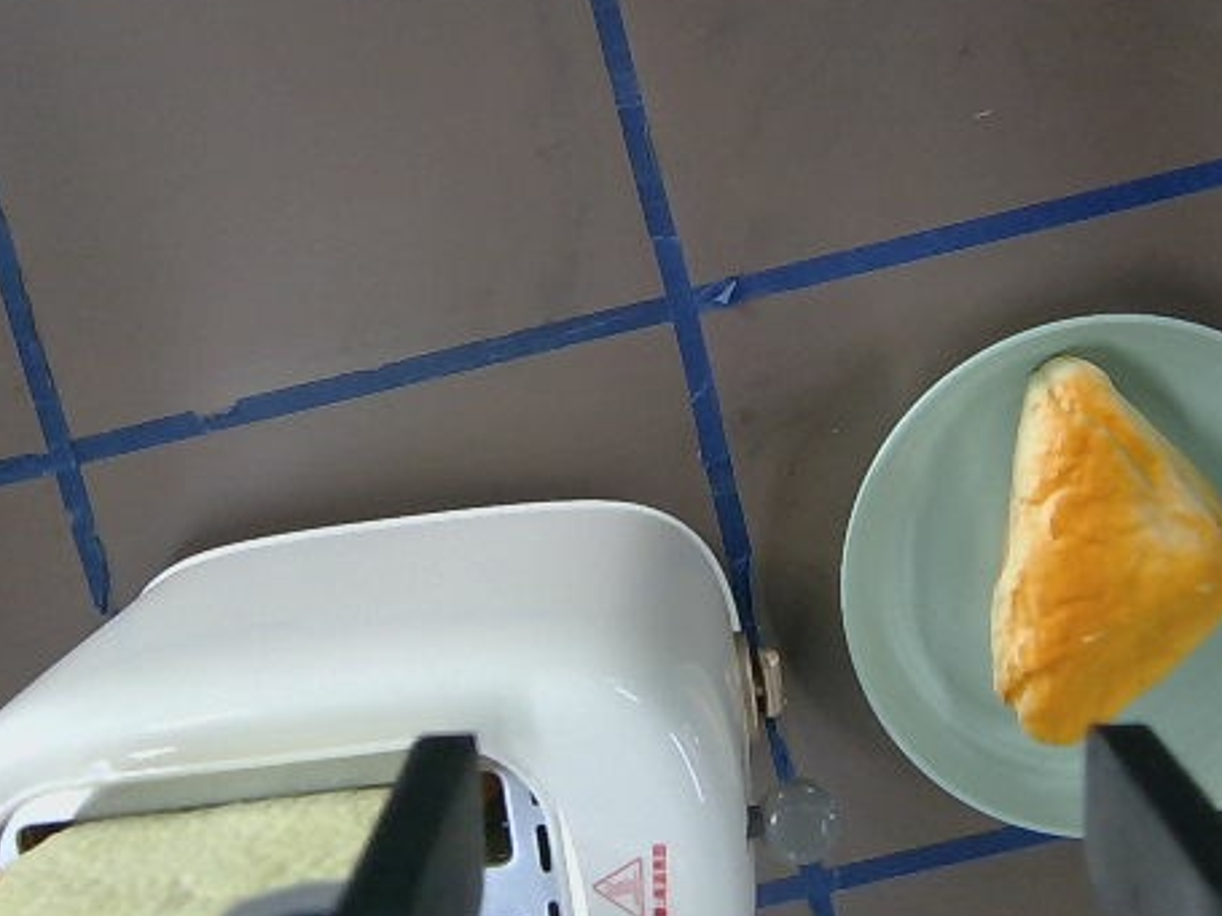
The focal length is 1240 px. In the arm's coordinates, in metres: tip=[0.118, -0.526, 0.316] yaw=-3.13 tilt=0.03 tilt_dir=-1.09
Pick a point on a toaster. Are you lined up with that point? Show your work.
Toaster: pixel (358, 675)
Where the gripper would land: (732, 426)
Error right in the picture ≈ -0.102 m
Error up in the picture ≈ -0.043 m
Picture right, in the arm's axes = (cos(yaw), sin(yaw)) = (cos(-3.13), sin(-3.13)) = (-1.000, -0.012)
Picture up, in the arm's axes = (-sin(yaw), cos(yaw)) = (0.012, -1.000)
Move = error right × picture right + error up × picture up = -0.102 × (-1.000, -0.012) + (-0.043) × (0.012, -1.000) = (0.101, 0.044) m
Target = tip + move = (0.118, -0.526) + (0.101, 0.044) = (0.219, -0.482) m
Distance to move = √(0.101² + 0.044²) = 0.110 m
Lined up (within 0.02 m)? 0.110 ≥ 0.02, so no
